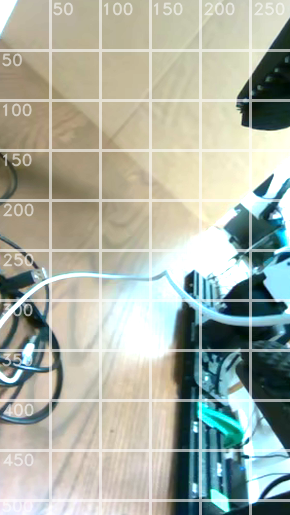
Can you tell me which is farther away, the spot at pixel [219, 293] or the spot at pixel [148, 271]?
the spot at pixel [219, 293]
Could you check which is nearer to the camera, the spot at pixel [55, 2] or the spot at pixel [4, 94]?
the spot at pixel [4, 94]
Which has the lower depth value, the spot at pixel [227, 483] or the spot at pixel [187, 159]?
the spot at pixel [227, 483]
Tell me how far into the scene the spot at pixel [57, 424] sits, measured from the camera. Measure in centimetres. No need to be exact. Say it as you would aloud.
thirty-two centimetres
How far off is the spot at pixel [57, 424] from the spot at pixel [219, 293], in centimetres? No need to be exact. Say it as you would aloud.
fifty centimetres
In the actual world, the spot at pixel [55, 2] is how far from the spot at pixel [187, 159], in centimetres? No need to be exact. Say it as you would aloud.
fifty-three centimetres
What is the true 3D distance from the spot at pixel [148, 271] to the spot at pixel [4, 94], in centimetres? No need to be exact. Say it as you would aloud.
forty-eight centimetres
